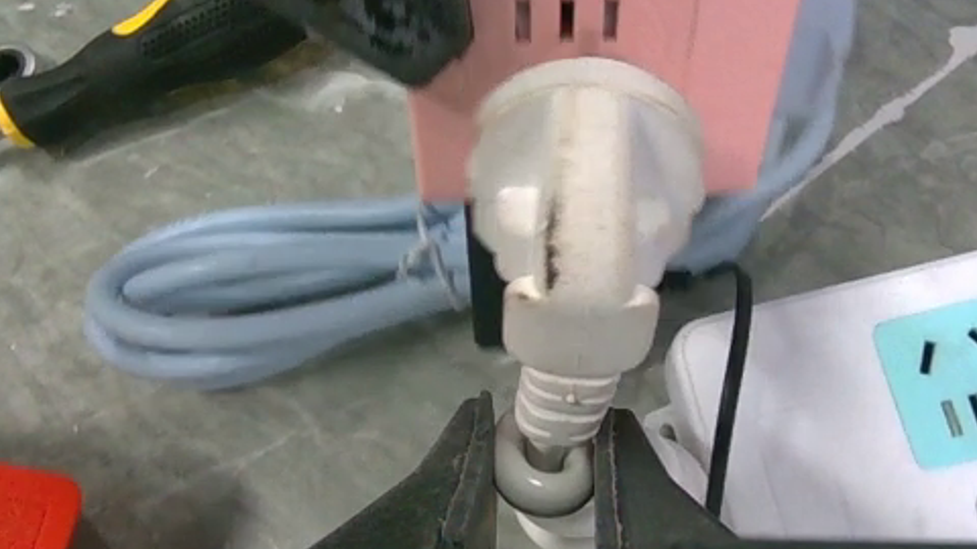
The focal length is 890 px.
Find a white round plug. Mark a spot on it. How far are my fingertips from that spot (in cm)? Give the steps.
Where the fingertips would meet: pixel (559, 426), depth ~ 14.9 cm
White round plug: pixel (581, 218), depth ~ 10.5 cm
Ahead = object depth - fingertip depth = 10.5 - 14.9 = -4.4 cm
Right of the fingertips ~ 0.4 cm
Down from the fingertips ~ -3.0 cm
Distance = sqrt(ahead**2 + right**2 + down**2) = sqrt((-4.4)**2 + 0.4**2 + (-3.0)**2) = 5.3 cm
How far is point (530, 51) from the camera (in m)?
0.124
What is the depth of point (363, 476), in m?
0.231
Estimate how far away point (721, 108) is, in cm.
13.4
